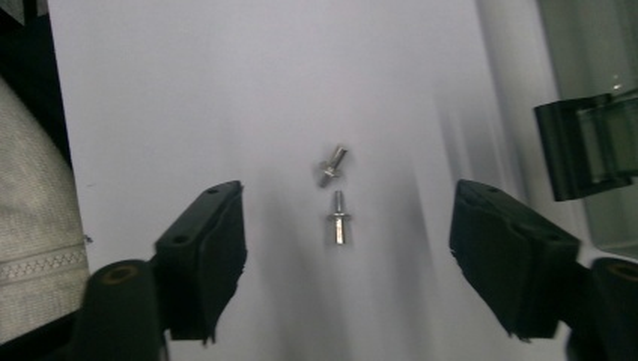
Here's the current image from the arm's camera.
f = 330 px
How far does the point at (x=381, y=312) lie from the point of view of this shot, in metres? The camera is 0.118 m from the point at (x=381, y=312).
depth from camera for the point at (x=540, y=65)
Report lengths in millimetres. I'd say 119 mm.
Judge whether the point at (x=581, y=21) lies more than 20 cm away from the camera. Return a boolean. False
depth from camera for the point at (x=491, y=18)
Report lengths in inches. About 4.7 in from the camera.
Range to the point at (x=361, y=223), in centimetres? Estimated at 11.9 cm.
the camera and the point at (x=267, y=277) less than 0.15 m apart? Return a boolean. True
